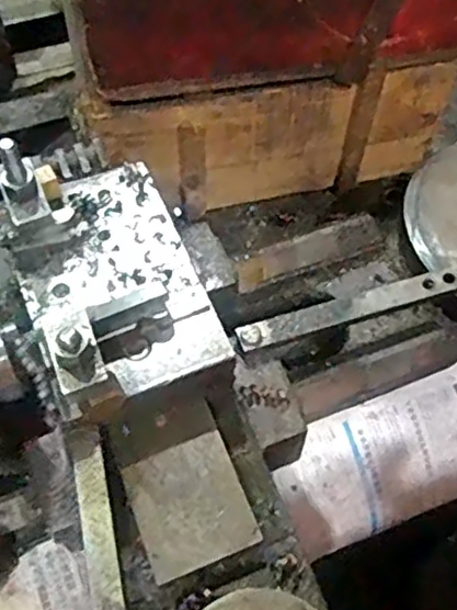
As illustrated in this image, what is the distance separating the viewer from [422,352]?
528 mm

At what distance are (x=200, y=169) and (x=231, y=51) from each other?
5.11 inches

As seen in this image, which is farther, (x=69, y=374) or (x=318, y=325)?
(x=318, y=325)

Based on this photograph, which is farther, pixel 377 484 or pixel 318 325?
pixel 377 484

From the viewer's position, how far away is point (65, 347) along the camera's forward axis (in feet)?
1.242

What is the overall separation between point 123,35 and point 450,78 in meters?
0.471

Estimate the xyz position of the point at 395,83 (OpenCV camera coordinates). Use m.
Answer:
(0.159, -0.210, 0.651)

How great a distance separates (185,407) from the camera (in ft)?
1.516

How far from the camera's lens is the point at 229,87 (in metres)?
0.611

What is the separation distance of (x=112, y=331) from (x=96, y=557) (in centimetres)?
13.2

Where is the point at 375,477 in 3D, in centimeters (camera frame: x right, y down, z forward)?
(12.5, 14.7, 58.7)

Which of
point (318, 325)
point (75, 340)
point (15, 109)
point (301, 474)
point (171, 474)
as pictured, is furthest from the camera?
point (15, 109)

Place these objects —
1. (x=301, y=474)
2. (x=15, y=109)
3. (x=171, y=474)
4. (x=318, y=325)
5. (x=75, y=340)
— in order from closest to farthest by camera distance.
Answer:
(x=75, y=340) < (x=171, y=474) < (x=318, y=325) < (x=301, y=474) < (x=15, y=109)

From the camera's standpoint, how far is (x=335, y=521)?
0.580 metres

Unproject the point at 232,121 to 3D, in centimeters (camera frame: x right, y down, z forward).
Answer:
(0.5, -17.1, 64.3)

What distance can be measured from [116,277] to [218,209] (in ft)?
1.008

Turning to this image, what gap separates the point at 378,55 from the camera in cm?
60.7

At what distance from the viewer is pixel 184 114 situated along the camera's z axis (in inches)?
24.54

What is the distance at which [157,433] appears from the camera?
1.493ft

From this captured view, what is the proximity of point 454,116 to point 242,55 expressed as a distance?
1.303ft

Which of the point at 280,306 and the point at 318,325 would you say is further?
the point at 280,306

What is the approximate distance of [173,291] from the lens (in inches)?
18.30

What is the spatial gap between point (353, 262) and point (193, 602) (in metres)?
0.299
